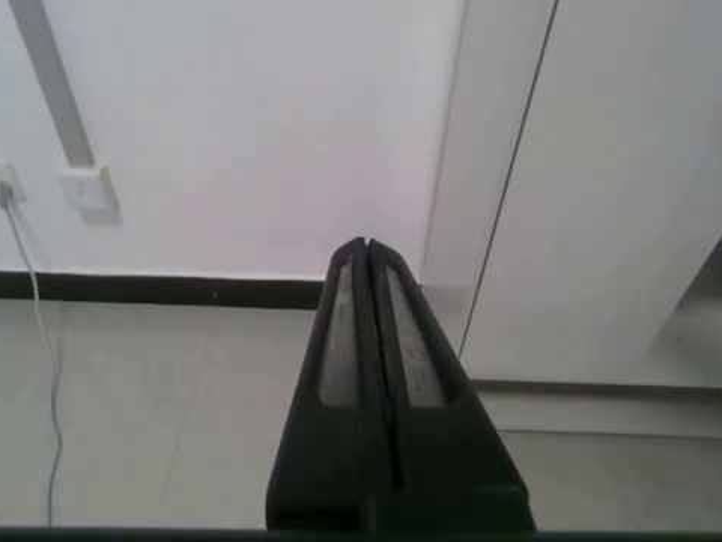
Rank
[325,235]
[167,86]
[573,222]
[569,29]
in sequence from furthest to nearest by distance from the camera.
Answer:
[325,235] > [167,86] > [573,222] > [569,29]

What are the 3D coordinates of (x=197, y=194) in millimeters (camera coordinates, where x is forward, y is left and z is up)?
(750, 256, 119)

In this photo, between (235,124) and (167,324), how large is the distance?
381mm

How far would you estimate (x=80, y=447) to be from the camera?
0.68m

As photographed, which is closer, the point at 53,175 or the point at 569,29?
the point at 569,29

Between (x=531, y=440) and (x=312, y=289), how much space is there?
426mm

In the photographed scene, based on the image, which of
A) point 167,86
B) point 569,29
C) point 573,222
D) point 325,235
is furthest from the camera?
point 325,235

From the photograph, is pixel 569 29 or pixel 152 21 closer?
pixel 569 29

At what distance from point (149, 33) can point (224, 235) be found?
31.3 cm

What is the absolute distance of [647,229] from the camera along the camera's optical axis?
513 mm

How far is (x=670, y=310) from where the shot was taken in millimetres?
592

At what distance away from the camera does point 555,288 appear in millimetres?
561

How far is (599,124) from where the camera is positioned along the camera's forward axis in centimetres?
43.5

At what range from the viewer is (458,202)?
61.6 centimetres

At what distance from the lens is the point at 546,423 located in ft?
2.52

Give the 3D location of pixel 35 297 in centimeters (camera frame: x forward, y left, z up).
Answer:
(82.6, 57.9, -4.7)

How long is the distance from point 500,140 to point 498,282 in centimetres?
16.1

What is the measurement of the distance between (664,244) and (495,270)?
17.2 centimetres

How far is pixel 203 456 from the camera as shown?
68.8 centimetres

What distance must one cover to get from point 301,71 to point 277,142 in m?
0.11

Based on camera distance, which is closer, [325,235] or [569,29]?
[569,29]

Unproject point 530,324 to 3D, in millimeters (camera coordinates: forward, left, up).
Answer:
(597, -200, -64)

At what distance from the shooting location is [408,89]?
66.8cm
